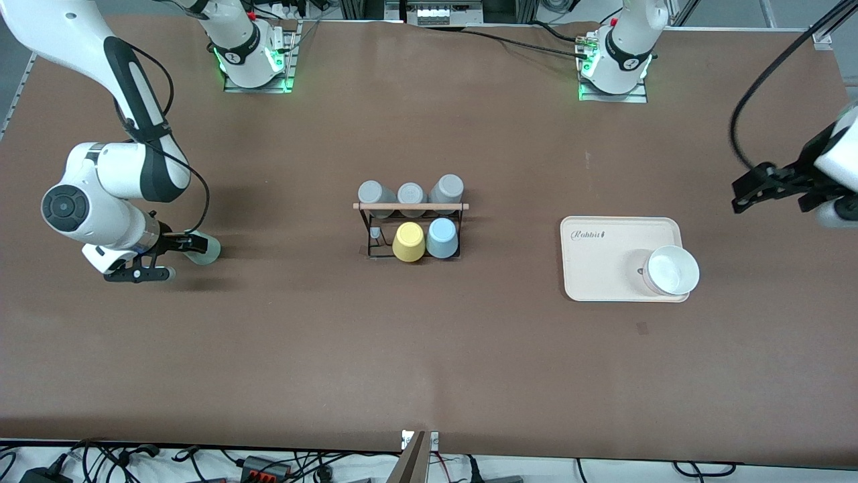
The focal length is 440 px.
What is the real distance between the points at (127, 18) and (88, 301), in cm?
87.9
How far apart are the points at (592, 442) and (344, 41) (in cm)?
126.6
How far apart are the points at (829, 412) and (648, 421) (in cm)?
41.5
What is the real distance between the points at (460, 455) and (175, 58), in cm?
135.3
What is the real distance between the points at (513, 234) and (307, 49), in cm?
83.3
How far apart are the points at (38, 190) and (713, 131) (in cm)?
184.6
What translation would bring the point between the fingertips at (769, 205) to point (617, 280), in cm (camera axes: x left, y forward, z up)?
1.5, 46.3, -14.6
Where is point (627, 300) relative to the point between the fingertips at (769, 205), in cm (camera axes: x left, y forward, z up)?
-0.1, 44.6, -19.5
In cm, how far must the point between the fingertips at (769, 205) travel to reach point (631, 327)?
49.8
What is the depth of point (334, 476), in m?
0.95
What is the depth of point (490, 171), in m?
1.18
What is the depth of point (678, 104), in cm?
124.8
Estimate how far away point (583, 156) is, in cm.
119.3
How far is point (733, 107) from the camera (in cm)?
124.8
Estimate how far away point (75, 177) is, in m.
0.68
